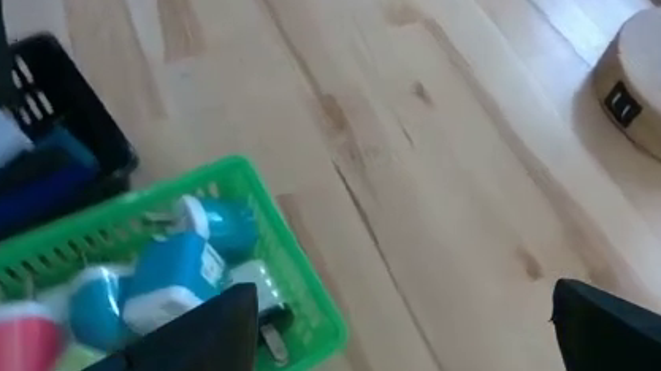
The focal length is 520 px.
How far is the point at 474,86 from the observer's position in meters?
0.382

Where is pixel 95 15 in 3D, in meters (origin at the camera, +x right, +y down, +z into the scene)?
(-0.168, -0.122, 0.394)

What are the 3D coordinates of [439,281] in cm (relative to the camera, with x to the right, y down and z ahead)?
(6.4, 5.6, 29.7)

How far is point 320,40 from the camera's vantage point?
1.300 ft

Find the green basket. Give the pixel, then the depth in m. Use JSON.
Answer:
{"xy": [119, 313], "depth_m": 0.227}

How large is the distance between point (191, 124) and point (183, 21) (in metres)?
0.097

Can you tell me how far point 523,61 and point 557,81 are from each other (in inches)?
1.19

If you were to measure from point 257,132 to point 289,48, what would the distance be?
0.080 meters

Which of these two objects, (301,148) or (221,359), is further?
(301,148)

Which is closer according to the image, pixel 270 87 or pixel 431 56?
pixel 270 87

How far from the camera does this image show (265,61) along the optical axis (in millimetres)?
382

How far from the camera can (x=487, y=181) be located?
0.337 metres

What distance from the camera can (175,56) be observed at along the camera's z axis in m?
0.378

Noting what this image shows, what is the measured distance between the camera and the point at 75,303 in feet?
0.755

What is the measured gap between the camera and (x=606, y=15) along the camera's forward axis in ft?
1.435

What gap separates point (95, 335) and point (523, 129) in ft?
0.969

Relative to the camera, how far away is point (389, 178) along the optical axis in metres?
0.334

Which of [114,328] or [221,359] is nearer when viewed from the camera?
[221,359]
